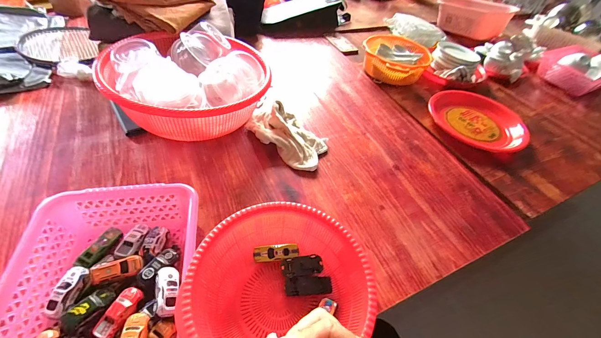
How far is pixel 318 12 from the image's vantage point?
3.577ft

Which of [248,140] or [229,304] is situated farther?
[248,140]

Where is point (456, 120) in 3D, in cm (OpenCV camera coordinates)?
(43.3, -13.5, 77.3)

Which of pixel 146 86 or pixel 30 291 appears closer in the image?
pixel 30 291

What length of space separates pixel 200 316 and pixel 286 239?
6.66 inches

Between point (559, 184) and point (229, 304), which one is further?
point (559, 184)

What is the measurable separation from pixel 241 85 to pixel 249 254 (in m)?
0.378

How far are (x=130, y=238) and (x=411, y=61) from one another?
0.844 metres

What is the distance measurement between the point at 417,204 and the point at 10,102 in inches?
37.43

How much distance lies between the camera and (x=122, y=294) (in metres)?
0.369

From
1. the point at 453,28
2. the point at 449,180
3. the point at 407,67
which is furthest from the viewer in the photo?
the point at 453,28

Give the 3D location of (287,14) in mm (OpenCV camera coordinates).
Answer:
(-51, -590, 1063)

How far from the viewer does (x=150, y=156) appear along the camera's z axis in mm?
584

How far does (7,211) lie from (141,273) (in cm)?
29.2

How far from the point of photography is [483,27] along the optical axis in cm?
114.8

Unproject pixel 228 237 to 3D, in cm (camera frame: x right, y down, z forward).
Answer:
(-10.6, 10.1, 40.8)

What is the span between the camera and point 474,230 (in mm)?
540

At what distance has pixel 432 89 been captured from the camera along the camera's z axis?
0.878 metres

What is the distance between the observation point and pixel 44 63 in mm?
745

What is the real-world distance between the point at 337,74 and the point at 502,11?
0.779 metres

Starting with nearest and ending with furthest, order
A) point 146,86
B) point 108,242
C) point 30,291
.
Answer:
point 30,291 → point 108,242 → point 146,86

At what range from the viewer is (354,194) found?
56.9 centimetres

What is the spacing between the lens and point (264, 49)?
98.8 centimetres
